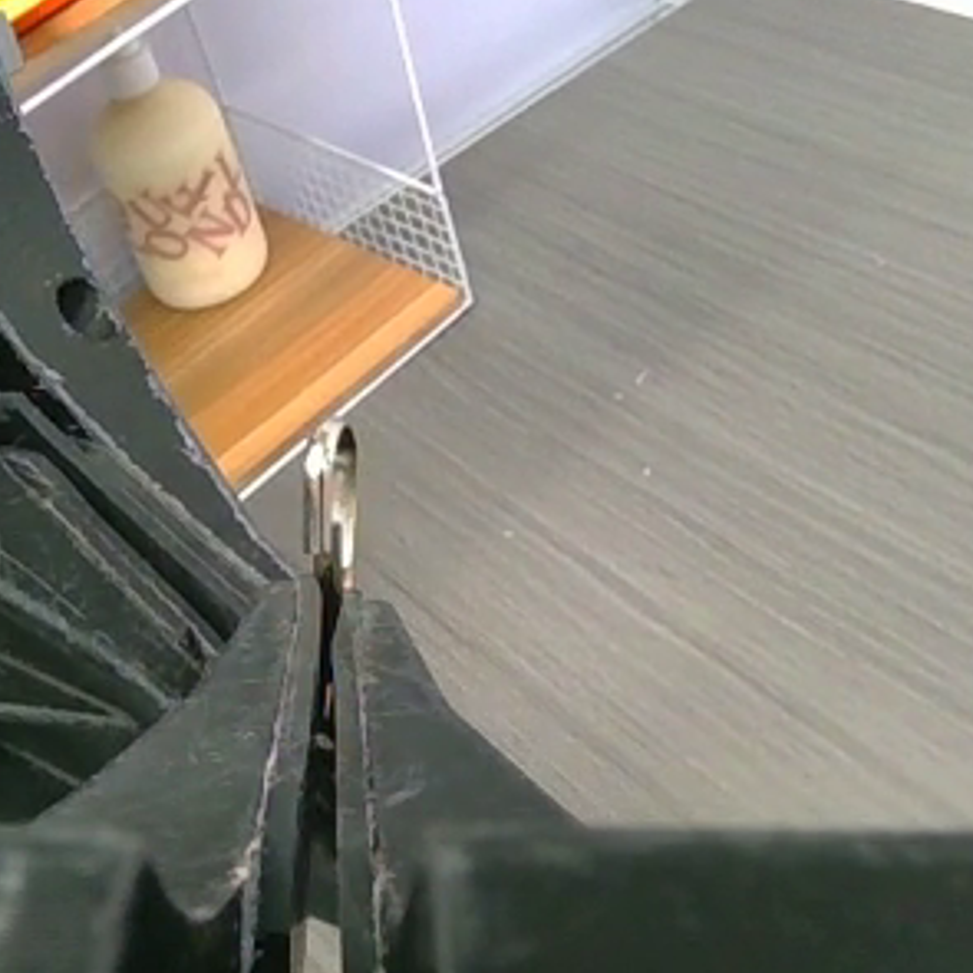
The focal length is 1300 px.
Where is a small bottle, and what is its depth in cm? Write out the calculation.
Position in the image: (163, 146)
Edges: (116, 198), (235, 148)
Apparent size = √((235 - 116)² + (198 - 148)²) = 129 px
Physical size ≈ 7.1 cm
Depth = focal length · physical size / apparent size = 1300 · 7.1 / 129 = 71.6 cm
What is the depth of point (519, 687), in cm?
54.9
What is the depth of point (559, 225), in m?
0.760
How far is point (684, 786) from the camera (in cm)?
49.8
